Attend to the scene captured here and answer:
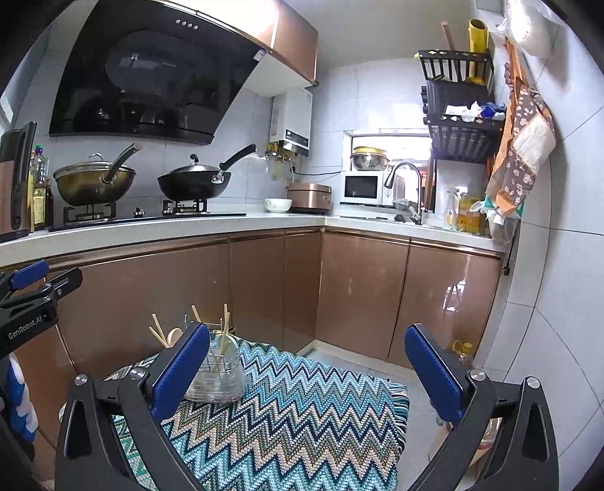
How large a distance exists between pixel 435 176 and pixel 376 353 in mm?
1177

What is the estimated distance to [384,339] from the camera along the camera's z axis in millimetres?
1106

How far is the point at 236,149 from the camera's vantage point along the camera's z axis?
4.309 feet

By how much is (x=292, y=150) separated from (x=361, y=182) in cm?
54.5

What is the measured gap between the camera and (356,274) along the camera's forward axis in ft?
3.768

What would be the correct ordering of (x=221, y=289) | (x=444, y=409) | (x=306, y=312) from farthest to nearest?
(x=306, y=312) > (x=221, y=289) > (x=444, y=409)

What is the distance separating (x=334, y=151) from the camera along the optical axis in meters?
1.695

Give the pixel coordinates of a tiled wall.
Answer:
(558, 302)

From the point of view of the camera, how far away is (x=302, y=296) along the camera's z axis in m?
1.147

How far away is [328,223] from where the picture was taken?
1.197 metres

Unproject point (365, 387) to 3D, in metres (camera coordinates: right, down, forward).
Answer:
(0.135, 0.300, 0.466)

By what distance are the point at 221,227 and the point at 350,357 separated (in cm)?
99.8

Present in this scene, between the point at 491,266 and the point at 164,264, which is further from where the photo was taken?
the point at 491,266

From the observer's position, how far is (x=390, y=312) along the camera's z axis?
3.523ft

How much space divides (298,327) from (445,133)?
1.235m

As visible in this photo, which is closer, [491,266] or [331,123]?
[491,266]

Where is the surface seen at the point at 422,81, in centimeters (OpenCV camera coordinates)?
(86.4, -130.9, 120.8)

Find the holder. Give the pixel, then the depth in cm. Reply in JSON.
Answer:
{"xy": [218, 374], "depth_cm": 36.7}

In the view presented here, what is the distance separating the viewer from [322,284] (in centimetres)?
126.4
